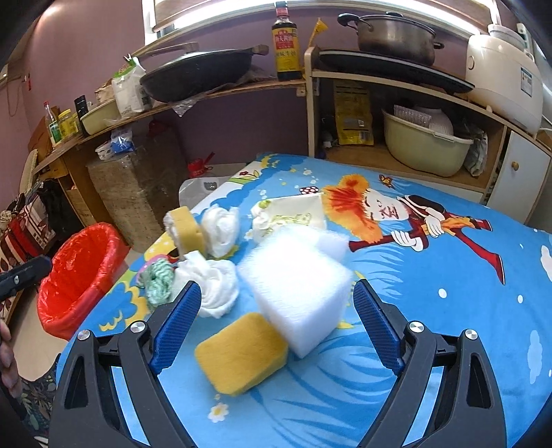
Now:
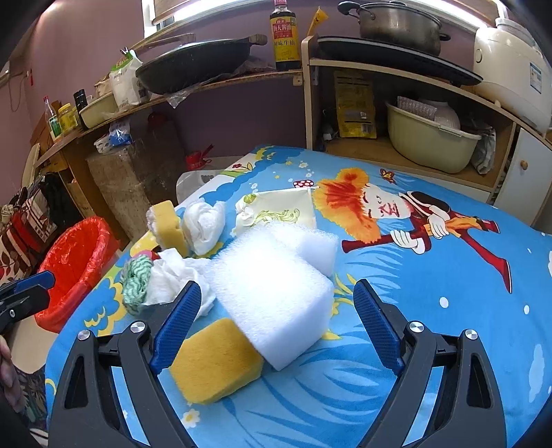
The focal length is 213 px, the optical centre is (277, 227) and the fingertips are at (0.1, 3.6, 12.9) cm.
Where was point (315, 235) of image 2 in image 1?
[329, 236]
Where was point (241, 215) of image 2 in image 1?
[257, 219]
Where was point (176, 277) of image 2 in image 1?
[203, 277]
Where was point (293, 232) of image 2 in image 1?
[311, 233]
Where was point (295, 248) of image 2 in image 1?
[315, 246]
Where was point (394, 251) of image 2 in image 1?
[396, 249]
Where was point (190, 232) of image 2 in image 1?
[209, 236]
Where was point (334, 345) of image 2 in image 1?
[349, 333]
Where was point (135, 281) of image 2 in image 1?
[158, 282]
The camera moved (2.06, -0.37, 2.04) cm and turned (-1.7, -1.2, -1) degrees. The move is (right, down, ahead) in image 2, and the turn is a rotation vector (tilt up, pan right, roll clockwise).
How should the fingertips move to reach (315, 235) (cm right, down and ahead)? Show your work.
Same point in image 1: (329, 236)
Lens distortion: small
Corrected for the turn = (329, 236) rotated by (1.7, 1.2, 1) degrees = (334, 231)
Shift in x = 334 - 315 = 19 px
Pixels from centre = 334 - 277 = 57 px
Depth = (focal length * move right - pixels from centre * move ahead) / shift = (213 * 2.06 - 57 * 2.04) / 19 = (438.78 - 116.28) / 19 = 322.5 / 19 = 17.0 cm
Right of the camera = (x - centre x) * depth / focal length = (315 - 277) * 17.0 / 213 = 3.0 cm
Down from the camera = (y - centre y) * depth / focal length = (235 - 227) * 17.0 / 213 = 0.6 cm
Offset = (right, down, depth) - fingertips = (3.0, 0.6, 17.0) - (0.1, 3.6, 12.9) = (2.9, -3.0, 4.1) cm
Between the fingers? no
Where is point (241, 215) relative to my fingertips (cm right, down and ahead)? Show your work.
Same point in image 1: (257, 219)
Lens distortion: small
Corrected for the turn = (257, 219) rotated by (1.7, 1.2, 1) degrees = (262, 212)
Shift in x = 262 - 241 = 21 px
Pixels from centre = 262 - 277 = -15 px
Depth = (focal length * move right - pixels from centre * move ahead) / shift = (213 * 2.06 - (-15) * 2.04) / 21 = (438.78 - (-30.6)) / 21 = 469.38 / 21 = 22.4 cm
Right of the camera = (x - centre x) * depth / focal length = (241 - 277) * 22.4 / 213 = -3.8 cm
Down from the camera = (y - centre y) * depth / focal length = (215 - 227) * 22.4 / 213 = -1.3 cm
Offset = (right, down, depth) - fingertips = (-3.8, -1.3, 22.4) - (0.1, 3.6, 12.9) = (-3.9, -4.9, 9.5) cm
Between the fingers? no
